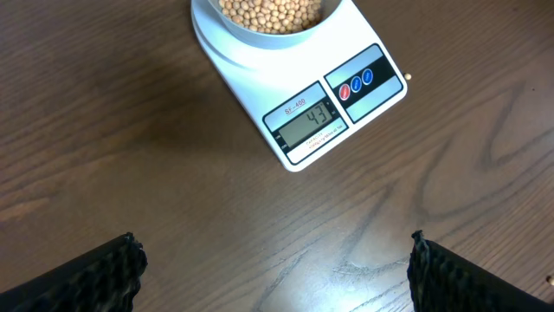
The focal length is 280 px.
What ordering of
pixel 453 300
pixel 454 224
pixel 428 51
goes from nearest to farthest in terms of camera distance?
pixel 453 300
pixel 454 224
pixel 428 51

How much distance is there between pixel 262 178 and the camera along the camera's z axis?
27.7cm

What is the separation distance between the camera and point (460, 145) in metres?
0.30

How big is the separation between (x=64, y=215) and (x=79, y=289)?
0.24 metres

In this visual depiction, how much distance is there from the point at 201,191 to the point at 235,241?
0.191 feet

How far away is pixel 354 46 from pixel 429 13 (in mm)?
116

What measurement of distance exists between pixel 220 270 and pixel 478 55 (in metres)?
0.36

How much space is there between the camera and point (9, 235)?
9.86 inches

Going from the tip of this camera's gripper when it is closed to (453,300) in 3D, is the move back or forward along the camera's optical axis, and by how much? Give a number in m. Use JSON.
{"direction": "back", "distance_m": 0.021}

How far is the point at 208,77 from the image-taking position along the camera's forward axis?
284 millimetres

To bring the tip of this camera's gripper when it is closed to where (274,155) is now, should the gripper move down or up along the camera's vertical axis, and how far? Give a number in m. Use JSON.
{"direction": "up", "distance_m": 0.035}

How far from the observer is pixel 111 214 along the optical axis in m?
0.26

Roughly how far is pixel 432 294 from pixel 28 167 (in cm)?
33.1

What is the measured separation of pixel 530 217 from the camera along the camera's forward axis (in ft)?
0.97

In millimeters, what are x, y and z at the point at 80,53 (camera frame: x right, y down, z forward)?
(-197, -102, 275)

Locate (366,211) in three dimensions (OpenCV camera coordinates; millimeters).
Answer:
(87, 55, 282)

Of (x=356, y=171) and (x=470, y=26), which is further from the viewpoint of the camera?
(x=470, y=26)

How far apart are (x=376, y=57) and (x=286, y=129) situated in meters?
0.12

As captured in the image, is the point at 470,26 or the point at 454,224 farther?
the point at 470,26

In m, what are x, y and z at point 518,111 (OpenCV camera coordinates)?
(0.267, -0.050, 0.311)

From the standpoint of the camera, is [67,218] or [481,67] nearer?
[67,218]

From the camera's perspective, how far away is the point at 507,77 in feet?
1.03

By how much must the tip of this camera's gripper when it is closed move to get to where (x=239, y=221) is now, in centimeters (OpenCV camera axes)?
(-3.8, 2.8, 17.5)

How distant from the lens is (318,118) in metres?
0.27

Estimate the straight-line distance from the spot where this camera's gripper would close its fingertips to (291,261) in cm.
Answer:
18.7

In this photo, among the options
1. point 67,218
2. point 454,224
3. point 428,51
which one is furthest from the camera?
point 428,51

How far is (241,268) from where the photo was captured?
265 mm
